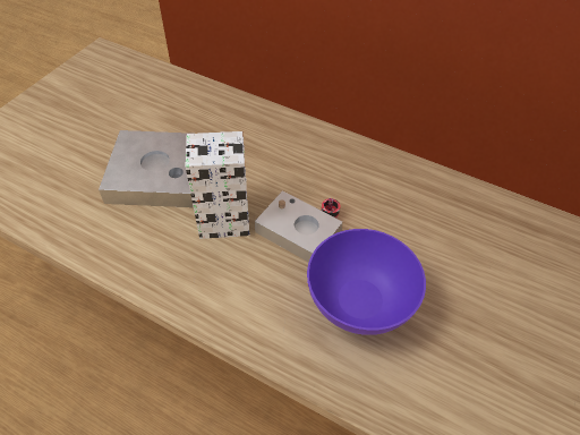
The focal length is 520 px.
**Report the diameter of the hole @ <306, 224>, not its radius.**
41 mm.

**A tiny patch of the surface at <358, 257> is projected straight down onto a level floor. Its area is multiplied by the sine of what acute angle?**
40 degrees.

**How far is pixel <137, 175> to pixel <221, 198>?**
202 mm.

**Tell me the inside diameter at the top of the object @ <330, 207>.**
24 mm.

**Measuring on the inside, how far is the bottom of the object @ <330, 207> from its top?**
23 mm.

